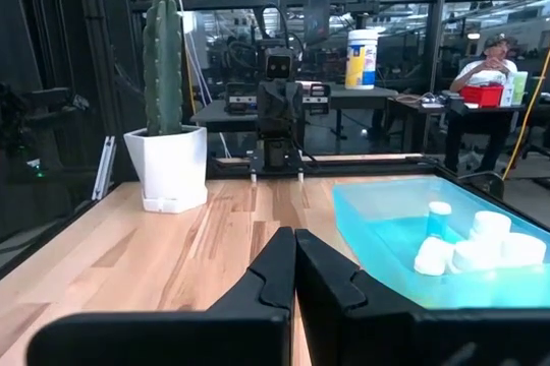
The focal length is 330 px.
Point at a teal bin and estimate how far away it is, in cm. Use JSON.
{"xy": [381, 207], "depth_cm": 55.1}
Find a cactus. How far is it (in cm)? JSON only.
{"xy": [162, 31], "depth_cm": 53.6}
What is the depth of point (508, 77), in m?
2.170
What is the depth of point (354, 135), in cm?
381.1
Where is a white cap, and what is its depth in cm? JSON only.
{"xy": [440, 207], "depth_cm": 45.5}
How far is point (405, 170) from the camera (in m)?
0.791
